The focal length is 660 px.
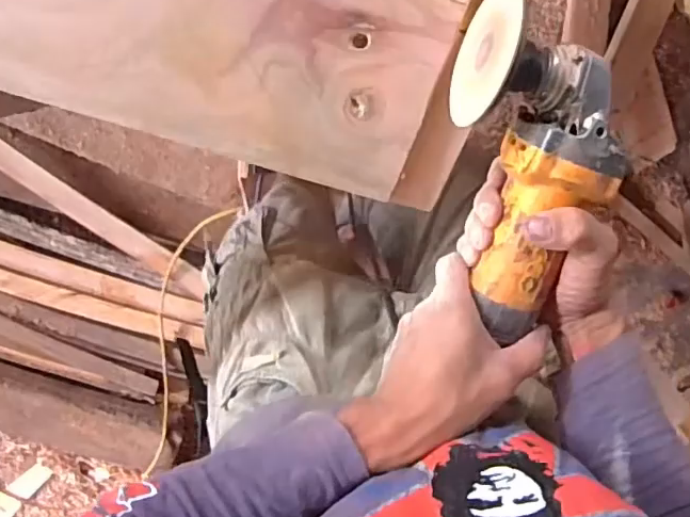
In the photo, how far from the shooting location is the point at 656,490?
15.89 inches

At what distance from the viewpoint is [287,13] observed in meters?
0.394

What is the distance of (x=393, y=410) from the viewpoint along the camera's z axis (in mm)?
417

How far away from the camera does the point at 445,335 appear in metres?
0.413

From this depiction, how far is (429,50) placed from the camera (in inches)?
16.47

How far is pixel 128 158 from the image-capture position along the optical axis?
1.165 m

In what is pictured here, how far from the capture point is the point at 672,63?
1.274m

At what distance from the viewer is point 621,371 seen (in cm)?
42.7

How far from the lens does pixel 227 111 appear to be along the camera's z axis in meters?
0.422
